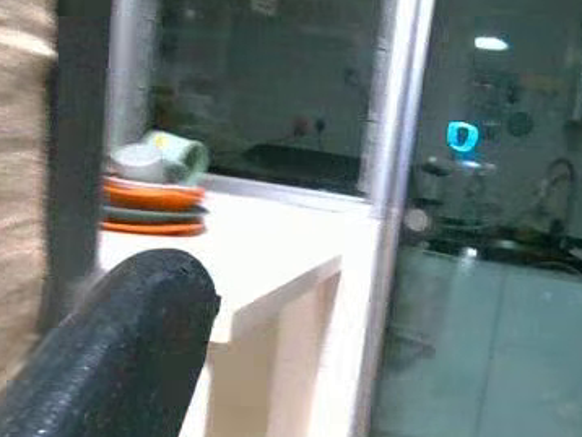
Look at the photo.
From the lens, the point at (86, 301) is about 8.2 cm away.
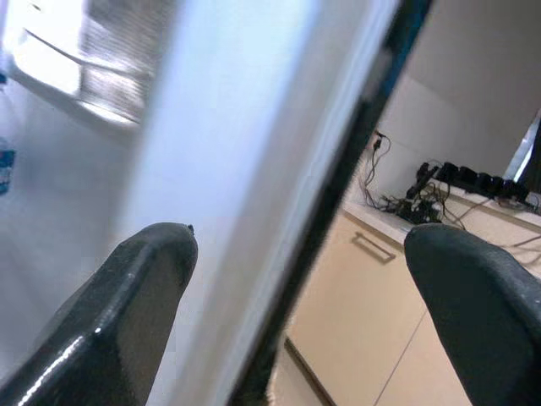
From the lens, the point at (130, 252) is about 7.4 cm away.
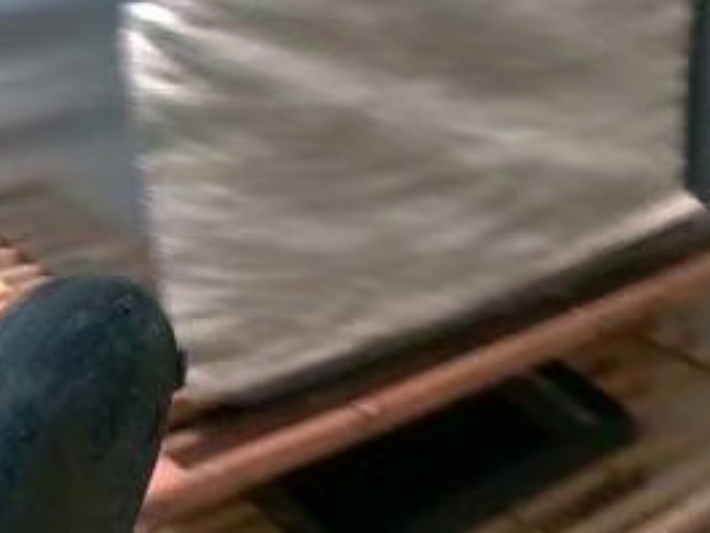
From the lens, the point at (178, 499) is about 45.0 cm away.
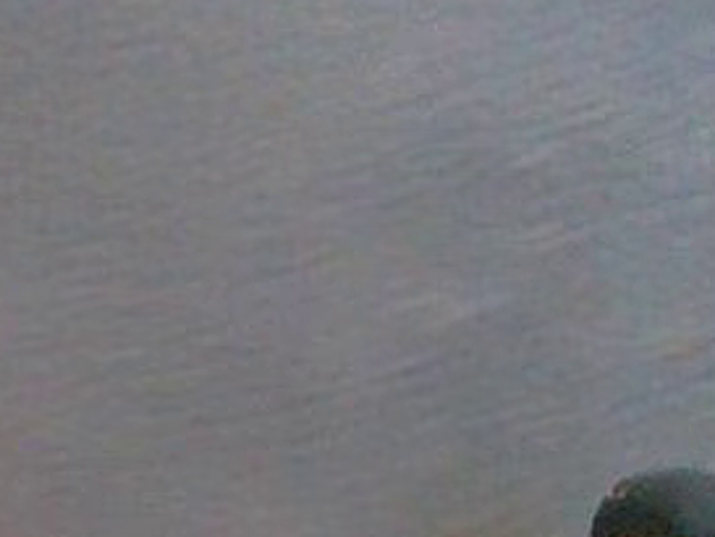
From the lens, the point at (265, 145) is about 12.2 cm away.
